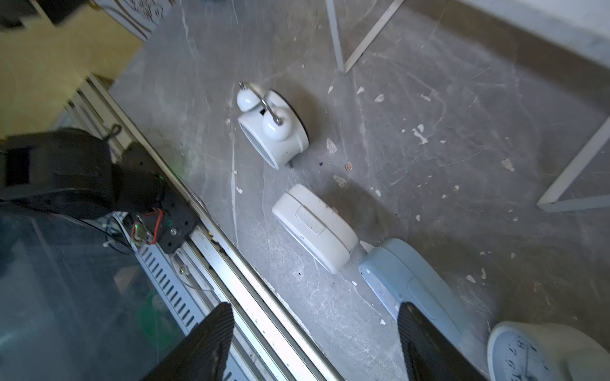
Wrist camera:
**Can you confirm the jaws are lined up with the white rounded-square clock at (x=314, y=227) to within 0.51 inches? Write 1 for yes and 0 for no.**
0

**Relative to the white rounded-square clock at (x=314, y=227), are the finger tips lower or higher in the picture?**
Lower

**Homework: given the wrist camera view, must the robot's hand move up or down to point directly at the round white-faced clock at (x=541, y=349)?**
Down

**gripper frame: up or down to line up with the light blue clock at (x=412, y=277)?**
Down

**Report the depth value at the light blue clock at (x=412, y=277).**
6.7 inches

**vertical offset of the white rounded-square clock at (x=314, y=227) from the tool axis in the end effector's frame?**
1.1 inches down

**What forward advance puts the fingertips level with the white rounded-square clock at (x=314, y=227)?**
4.0 inches

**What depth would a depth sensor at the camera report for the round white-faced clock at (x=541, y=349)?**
7.1 inches

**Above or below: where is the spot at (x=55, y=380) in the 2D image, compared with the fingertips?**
Below

